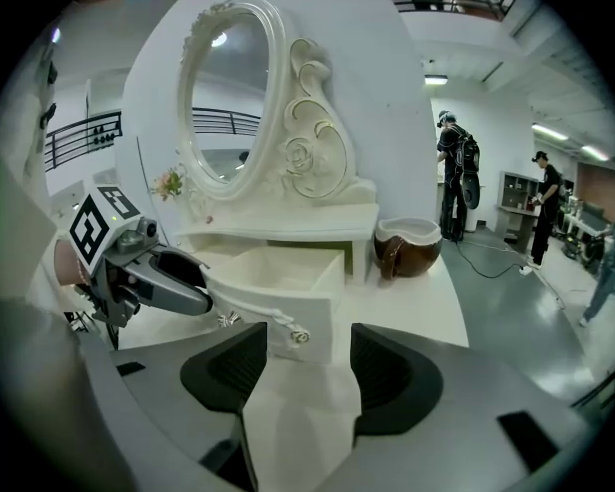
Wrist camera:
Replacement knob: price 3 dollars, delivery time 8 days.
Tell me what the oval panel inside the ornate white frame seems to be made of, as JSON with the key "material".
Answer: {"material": "glass"}
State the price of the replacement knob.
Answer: The replacement knob costs 3 dollars.
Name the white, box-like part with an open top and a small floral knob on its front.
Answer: A drawer
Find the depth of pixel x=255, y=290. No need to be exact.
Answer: 10 centimetres
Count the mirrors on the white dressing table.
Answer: One mirror
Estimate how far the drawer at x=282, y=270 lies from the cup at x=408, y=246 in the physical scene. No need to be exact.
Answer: 18 centimetres
